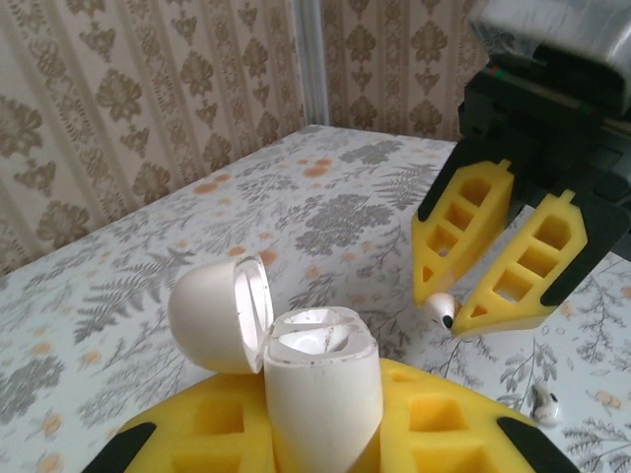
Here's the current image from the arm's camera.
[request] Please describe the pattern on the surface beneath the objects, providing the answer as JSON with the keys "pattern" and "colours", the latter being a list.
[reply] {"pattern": "floral and leafy", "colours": ["white", "grey", "orange"]}
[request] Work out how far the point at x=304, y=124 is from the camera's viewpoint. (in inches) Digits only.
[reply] 35.2
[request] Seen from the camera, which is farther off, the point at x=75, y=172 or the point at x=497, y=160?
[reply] point at x=75, y=172
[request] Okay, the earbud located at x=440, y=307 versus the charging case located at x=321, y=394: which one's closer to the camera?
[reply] charging case
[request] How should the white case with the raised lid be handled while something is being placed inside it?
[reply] Hold the lower body steady and upright, without pressing on the raised lid or its hinge.
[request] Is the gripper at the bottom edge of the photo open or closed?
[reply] Closed around a white object.
